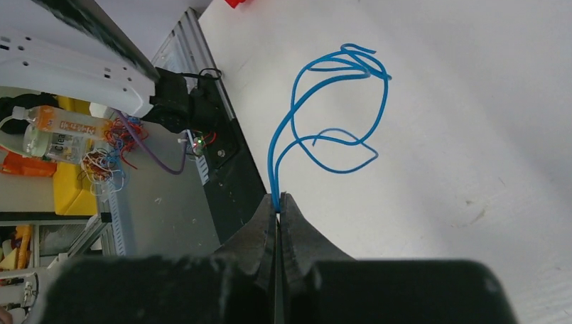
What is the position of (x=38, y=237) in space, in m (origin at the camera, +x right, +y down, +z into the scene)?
(-1.923, 0.587, 2.327)

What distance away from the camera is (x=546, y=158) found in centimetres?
28.4

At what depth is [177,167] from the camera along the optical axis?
2.140ft

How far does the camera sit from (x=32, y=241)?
2292 millimetres

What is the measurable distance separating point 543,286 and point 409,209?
0.426ft

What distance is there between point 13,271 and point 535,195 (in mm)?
2983

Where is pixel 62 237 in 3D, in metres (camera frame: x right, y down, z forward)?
(-1.852, 0.627, 2.487)

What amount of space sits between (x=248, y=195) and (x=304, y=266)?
45.1 cm

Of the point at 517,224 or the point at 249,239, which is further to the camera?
the point at 517,224

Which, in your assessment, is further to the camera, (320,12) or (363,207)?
(320,12)

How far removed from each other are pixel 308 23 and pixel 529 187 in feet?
1.195

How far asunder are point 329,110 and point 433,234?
0.209 meters

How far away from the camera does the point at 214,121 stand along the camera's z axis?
56.9cm

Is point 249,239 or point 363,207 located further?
point 363,207

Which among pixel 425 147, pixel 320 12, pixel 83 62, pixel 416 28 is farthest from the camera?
pixel 320 12

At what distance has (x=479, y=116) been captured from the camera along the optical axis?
32.1 centimetres

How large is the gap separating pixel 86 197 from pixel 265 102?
2.264 m

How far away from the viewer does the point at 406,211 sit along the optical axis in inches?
13.92

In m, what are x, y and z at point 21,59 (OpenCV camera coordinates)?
(-0.315, -0.122, 0.358)

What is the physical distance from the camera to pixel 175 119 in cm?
53.0

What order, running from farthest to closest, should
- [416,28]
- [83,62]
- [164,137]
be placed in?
1. [164,137]
2. [83,62]
3. [416,28]

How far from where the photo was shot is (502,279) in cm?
29.2

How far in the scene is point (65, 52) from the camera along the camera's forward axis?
1.320 ft
